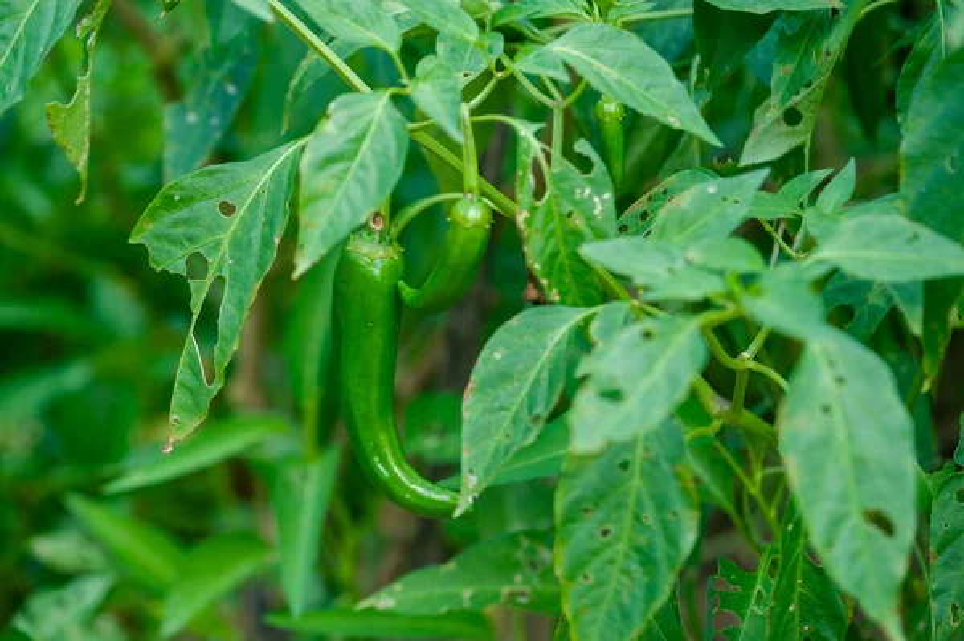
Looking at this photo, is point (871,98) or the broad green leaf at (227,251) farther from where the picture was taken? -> point (871,98)
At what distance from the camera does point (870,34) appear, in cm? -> 72.0 cm
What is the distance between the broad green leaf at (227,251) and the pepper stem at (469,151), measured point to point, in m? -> 0.095 m
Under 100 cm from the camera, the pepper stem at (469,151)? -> yes
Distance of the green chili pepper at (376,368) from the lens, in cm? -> 62.2 cm
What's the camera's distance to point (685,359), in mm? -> 464 mm
